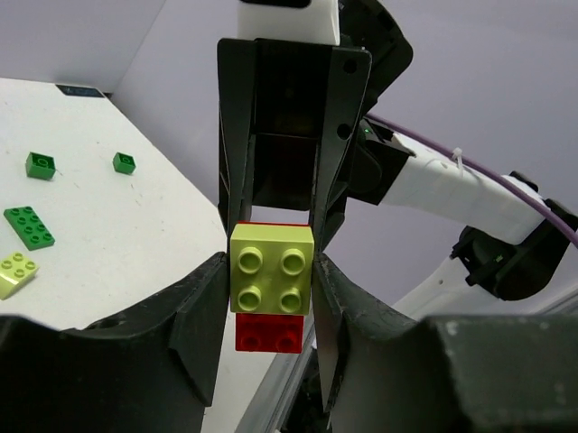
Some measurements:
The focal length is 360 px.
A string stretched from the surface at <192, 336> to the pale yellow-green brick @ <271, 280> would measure 5.0 centimeters.
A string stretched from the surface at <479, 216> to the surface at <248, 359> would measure 39.9 centimeters.
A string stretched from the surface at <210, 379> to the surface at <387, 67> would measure 25.2 centimeters.
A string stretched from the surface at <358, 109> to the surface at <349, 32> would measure 9.7 centimeters.
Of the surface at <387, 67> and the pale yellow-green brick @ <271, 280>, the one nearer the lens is the pale yellow-green brick @ <271, 280>.
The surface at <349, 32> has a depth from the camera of 24.7 centimeters.
